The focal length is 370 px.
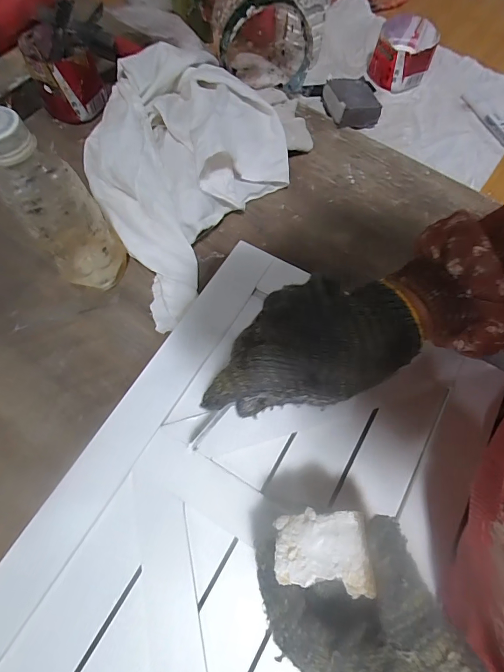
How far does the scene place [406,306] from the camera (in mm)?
232

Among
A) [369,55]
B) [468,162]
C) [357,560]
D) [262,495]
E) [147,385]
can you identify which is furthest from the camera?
[369,55]

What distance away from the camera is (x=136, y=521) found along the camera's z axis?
0.276m

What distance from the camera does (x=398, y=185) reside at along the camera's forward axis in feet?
1.383

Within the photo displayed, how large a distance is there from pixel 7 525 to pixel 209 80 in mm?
450

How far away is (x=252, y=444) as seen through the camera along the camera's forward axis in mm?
298

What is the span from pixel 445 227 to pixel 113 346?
11.44 inches

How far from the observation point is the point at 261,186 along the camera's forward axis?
0.406 metres

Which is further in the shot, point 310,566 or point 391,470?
point 391,470

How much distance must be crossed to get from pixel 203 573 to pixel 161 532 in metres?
0.041

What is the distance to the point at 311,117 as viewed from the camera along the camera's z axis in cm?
46.8

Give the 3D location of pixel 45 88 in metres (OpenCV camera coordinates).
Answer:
(-0.241, -0.287, 0.426)

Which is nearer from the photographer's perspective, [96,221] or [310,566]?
[310,566]

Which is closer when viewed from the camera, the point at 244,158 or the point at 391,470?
the point at 391,470

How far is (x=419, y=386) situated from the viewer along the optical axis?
31.6 cm

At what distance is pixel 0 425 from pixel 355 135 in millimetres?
494

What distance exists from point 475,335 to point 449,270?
0.047 m

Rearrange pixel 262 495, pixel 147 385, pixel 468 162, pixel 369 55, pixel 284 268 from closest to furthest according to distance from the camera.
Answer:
1. pixel 262 495
2. pixel 147 385
3. pixel 284 268
4. pixel 468 162
5. pixel 369 55

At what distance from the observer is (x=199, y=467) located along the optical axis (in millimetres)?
289

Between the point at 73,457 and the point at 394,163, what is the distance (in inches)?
18.07

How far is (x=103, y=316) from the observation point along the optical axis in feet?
1.167

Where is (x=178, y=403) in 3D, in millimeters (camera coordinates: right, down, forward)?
(-62, 57, 308)

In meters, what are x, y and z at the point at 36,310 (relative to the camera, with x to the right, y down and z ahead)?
(-0.212, -0.025, 0.359)
